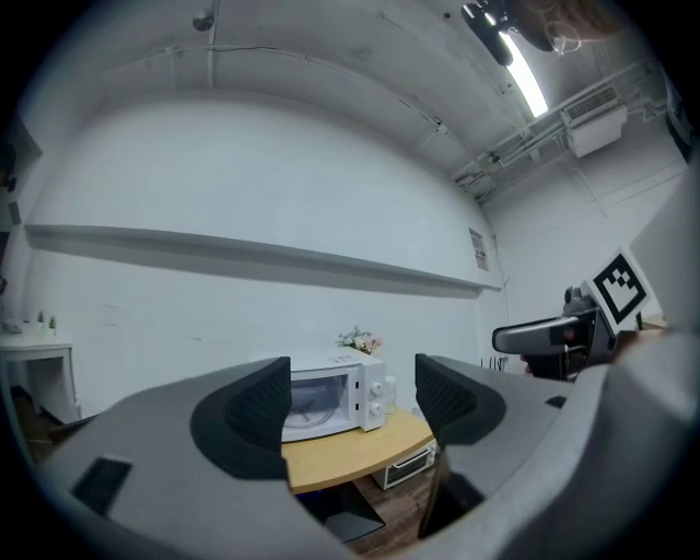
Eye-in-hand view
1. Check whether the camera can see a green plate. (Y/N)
N
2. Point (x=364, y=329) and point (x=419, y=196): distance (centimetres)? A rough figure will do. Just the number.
136
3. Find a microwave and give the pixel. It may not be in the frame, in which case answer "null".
(x=329, y=397)
